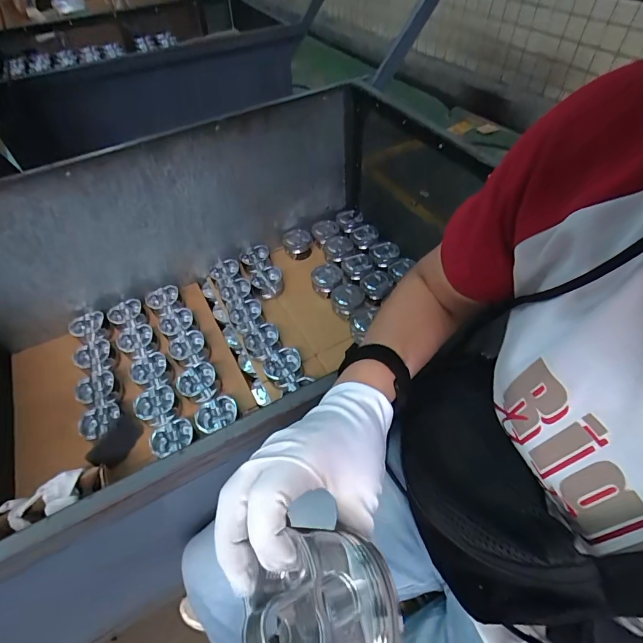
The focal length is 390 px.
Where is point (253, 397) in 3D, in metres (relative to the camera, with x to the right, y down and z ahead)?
(-0.153, 0.171, 0.872)

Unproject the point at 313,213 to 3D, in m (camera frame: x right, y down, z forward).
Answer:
(-0.022, -0.315, 1.127)

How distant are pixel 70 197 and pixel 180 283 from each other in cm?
34.5

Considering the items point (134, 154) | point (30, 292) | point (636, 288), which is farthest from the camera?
point (30, 292)

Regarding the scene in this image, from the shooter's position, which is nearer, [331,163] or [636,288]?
[636,288]

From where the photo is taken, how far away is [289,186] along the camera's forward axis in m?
1.038

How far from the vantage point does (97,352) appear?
0.913 metres

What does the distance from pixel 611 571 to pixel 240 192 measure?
97.0 centimetres

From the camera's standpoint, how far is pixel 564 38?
2.024m

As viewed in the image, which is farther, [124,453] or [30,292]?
[30,292]

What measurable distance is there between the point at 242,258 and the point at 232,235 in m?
0.068

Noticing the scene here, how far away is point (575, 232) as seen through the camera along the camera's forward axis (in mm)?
216

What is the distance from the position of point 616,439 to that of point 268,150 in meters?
0.926

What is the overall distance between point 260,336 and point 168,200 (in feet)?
1.259

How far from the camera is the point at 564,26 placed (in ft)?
6.531

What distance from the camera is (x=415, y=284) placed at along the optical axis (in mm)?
419

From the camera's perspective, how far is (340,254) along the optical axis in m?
1.057

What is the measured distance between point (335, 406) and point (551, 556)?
0.151 meters

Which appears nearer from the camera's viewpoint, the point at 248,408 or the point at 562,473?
the point at 562,473

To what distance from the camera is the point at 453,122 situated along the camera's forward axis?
2076mm

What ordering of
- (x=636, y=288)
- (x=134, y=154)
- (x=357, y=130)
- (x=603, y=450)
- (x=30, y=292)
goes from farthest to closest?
(x=357, y=130), (x=30, y=292), (x=134, y=154), (x=603, y=450), (x=636, y=288)

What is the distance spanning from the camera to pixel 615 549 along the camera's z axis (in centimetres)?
21.2

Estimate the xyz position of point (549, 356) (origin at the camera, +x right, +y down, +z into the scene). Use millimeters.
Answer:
(140, 21, 237)
